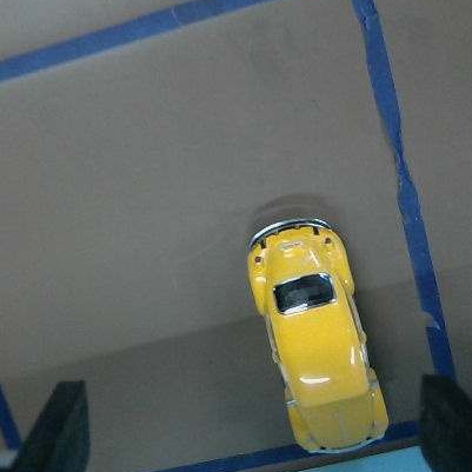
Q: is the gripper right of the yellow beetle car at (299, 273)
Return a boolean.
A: False
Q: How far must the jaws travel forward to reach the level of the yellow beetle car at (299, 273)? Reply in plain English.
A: The approach depth from the fingertips to the yellow beetle car at (299, 273) is about 9.4 centimetres.
